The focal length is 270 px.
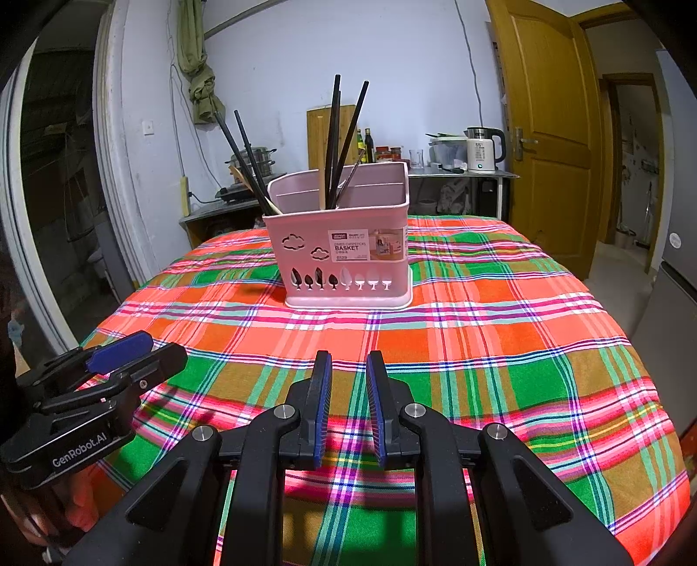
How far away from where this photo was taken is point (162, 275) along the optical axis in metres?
0.447

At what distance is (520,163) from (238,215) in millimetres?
1613

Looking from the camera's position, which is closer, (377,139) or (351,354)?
(351,354)

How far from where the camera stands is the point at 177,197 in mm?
1229

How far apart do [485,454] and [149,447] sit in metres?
0.234

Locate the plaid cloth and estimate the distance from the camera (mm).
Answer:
(479, 330), 220 mm

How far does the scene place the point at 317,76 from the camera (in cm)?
126.4

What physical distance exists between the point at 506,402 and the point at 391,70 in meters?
1.788

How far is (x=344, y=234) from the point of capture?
0.247m

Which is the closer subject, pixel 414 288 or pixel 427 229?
pixel 414 288

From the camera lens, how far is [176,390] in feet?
0.665

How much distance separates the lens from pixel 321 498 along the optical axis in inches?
4.74

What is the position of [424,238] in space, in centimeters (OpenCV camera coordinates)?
(12.4, -8.5, 41.0)

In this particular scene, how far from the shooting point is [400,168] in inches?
10.96

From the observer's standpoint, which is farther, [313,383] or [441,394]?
[441,394]

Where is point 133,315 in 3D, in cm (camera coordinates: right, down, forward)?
(-33.7, 3.7, 32.4)

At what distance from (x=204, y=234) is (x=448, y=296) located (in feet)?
5.155

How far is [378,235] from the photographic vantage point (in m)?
0.241
